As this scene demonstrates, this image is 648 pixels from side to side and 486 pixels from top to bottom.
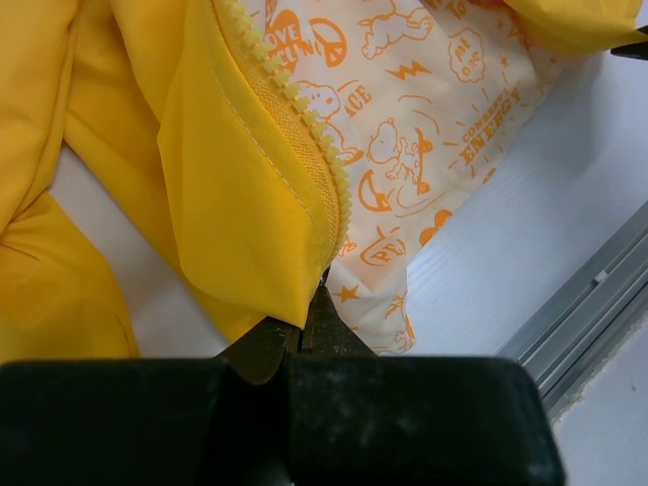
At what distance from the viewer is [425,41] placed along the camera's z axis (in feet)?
0.876

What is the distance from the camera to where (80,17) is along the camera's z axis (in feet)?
0.643

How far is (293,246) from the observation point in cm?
10.2

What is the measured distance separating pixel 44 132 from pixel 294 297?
0.167 meters

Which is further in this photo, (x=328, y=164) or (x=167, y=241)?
(x=167, y=241)

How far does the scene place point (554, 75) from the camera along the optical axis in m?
0.319

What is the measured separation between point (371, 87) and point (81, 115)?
0.171 m

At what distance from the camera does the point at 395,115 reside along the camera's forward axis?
269 millimetres

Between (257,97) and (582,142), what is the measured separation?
339mm

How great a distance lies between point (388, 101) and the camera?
0.267 m

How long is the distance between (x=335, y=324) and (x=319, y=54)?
0.202 metres

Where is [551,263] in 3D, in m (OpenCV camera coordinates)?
(0.184, 0.017, 0.325)

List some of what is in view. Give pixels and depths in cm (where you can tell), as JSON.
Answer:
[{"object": "rail", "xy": [596, 294], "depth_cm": 34.4}, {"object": "zipper teeth", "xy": [304, 112]}, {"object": "yellow panel", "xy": [234, 182], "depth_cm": 10.6}]

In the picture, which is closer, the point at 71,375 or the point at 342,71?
the point at 71,375

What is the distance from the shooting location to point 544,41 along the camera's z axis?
0.300 m

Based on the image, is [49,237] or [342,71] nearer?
[49,237]

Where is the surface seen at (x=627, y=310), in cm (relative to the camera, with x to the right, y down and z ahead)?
(27.3, 6.1, 35.8)

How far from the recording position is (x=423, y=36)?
266mm
